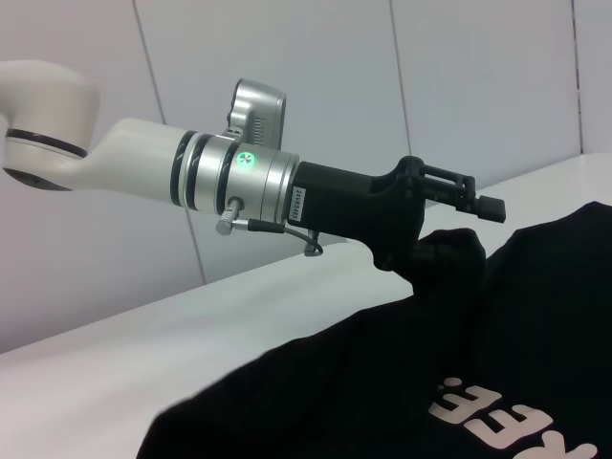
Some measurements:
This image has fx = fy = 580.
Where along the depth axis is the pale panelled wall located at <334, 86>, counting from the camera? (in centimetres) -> 91.9 centimetres.
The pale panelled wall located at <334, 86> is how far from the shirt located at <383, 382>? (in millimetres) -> 582 millimetres.
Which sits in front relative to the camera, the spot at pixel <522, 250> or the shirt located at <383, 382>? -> The shirt located at <383, 382>.
